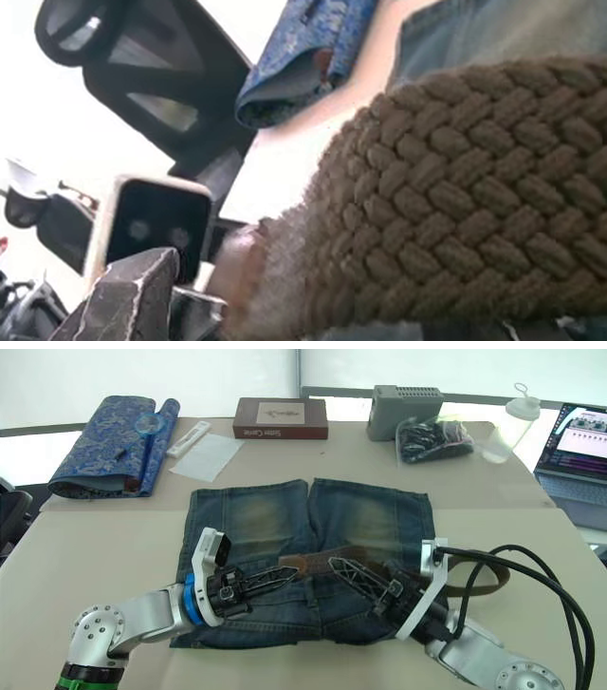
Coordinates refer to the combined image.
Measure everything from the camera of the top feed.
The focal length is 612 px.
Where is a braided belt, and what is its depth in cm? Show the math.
Position in the image: (533, 188)
Edge pixels: (478, 65), (496, 318)
Size in pixels = √((496 - 478)² + (318 - 65)²) = 254 px
True size ≈ 3.1 cm
Depth = focal length · true size / size in pixels = 612 · 3.1 / 254 = 7.5 cm
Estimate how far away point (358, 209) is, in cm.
7.7
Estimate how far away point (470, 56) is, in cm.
38.5
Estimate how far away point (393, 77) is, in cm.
45.7
